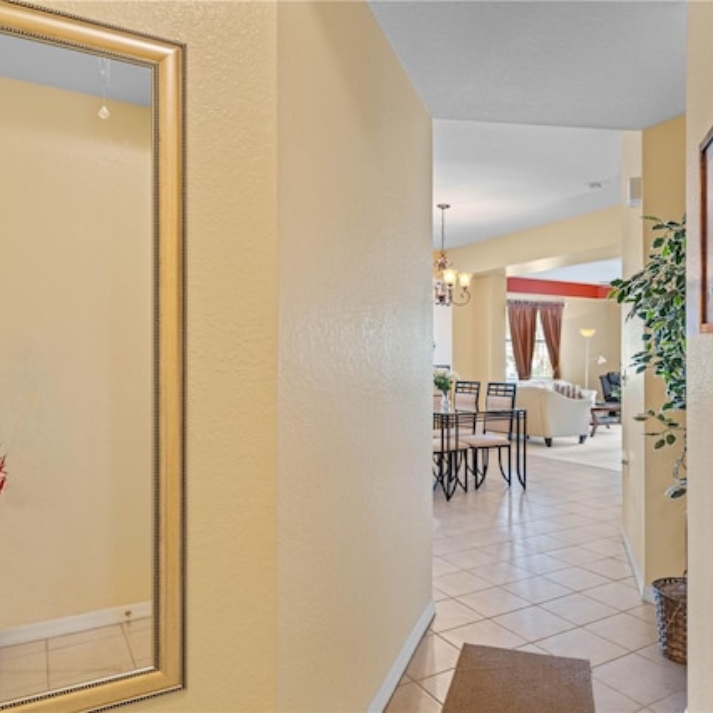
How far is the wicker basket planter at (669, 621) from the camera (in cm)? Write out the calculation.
Edges: (669, 576), (669, 660)
True size ≈ 35.1 cm
Apparent size = 660 − 576 = 84 px
Focal length ≈ 660 px
Distance = focal length × true size / apparent size = 660 × 35.1 / 84 = 275.8 cm
